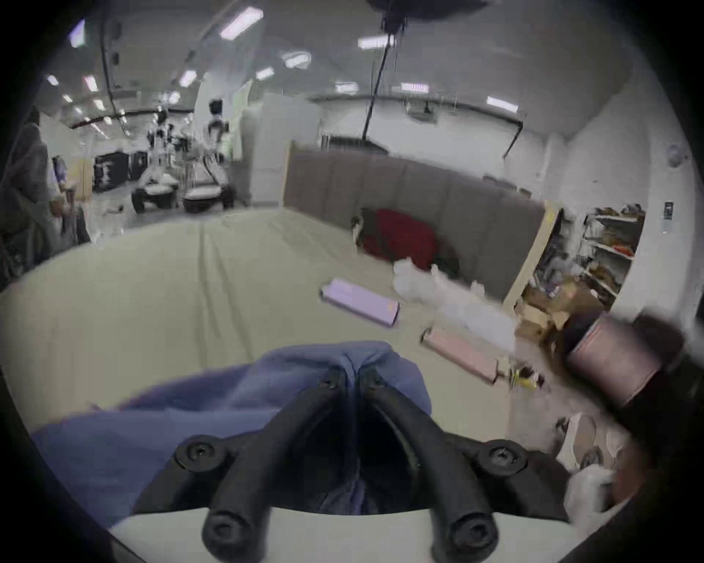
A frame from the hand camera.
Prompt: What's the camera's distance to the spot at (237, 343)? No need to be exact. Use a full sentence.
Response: The spot at (237, 343) has a depth from the camera of 0.26 metres.

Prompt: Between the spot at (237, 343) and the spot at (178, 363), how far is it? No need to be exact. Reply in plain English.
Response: Straight-line distance, the spot at (178, 363) to the spot at (237, 343): 0.09 metres.

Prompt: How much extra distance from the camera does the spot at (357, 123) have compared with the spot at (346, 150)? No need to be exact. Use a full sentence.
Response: Along the optical axis, the spot at (357, 123) is offset behind the spot at (346, 150) by 4.74 metres.

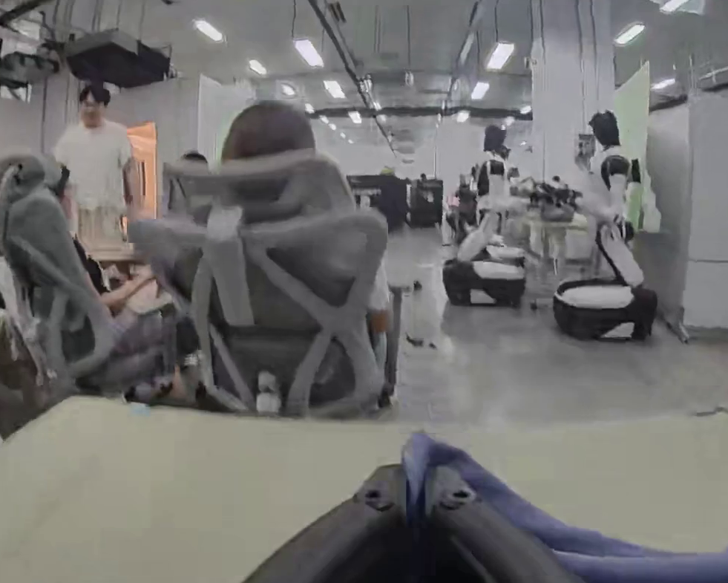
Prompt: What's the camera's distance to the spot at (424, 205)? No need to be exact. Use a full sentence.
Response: The spot at (424, 205) has a depth from the camera of 6.80 metres.

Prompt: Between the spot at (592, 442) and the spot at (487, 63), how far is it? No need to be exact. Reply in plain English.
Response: Straight-line distance, the spot at (487, 63) to the spot at (592, 442): 6.92 metres.

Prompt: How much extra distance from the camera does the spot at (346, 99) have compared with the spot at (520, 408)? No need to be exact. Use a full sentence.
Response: Along the optical axis, the spot at (346, 99) is offset behind the spot at (520, 408) by 5.45 metres.

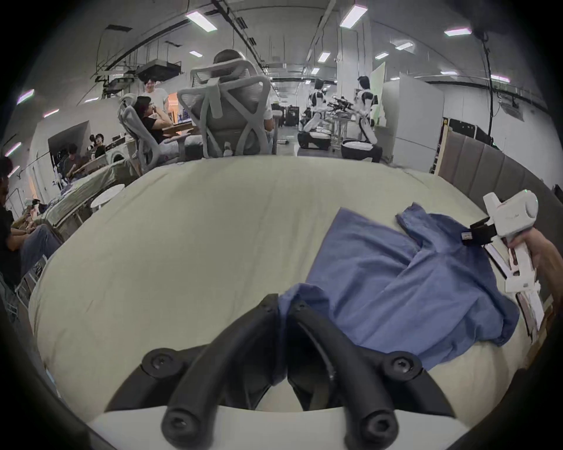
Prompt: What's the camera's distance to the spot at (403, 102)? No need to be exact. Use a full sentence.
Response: The spot at (403, 102) has a depth from the camera of 1.74 metres.

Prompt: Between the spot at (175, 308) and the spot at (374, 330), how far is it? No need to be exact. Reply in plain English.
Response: Straight-line distance, the spot at (374, 330) to the spot at (175, 308): 0.28 metres.

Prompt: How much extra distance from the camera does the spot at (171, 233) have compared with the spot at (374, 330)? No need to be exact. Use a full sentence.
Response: Along the optical axis, the spot at (171, 233) is offset behind the spot at (374, 330) by 0.16 metres.

